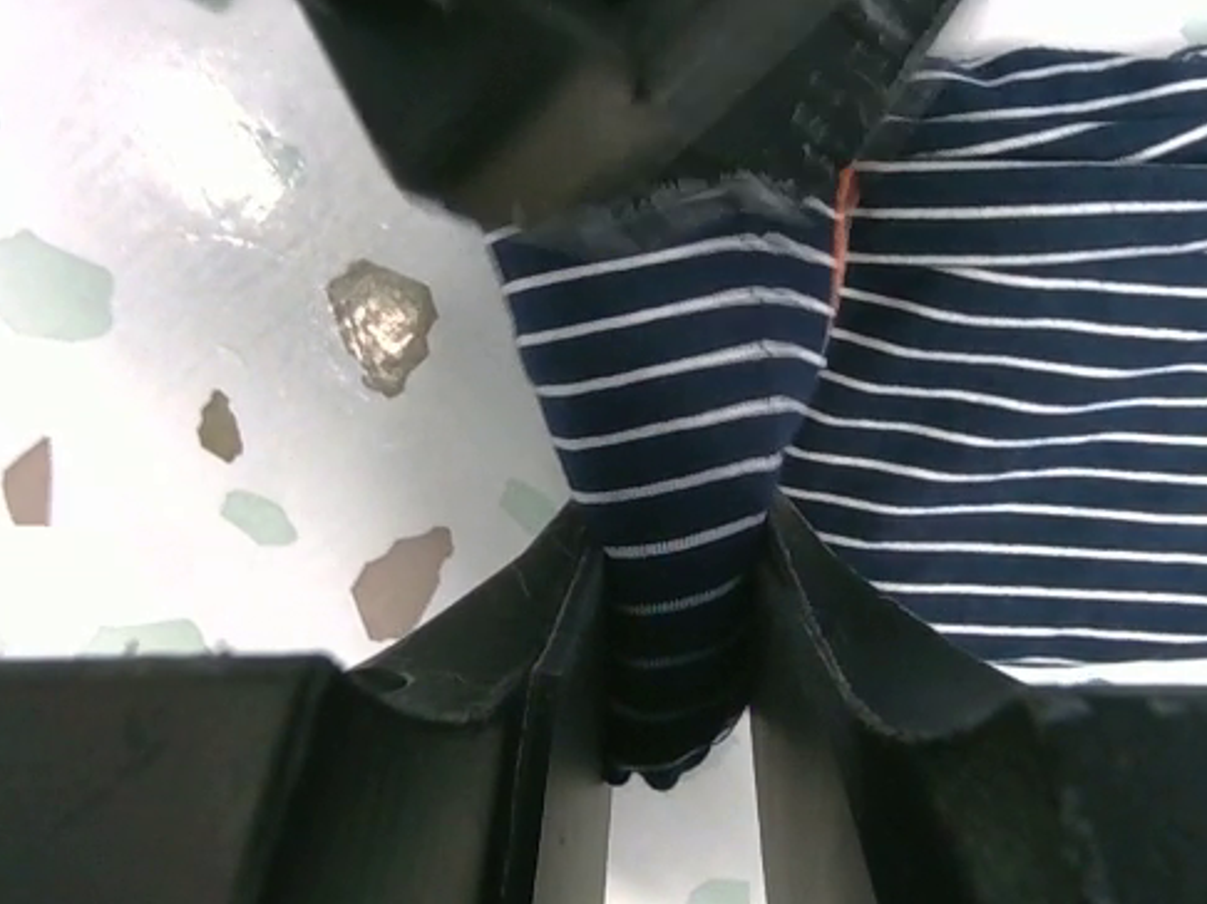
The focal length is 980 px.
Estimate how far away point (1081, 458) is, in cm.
15.2
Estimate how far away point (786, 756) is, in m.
0.095
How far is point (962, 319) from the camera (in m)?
0.145
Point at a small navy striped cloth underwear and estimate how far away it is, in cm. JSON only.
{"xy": [1121, 403], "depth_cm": 15.1}
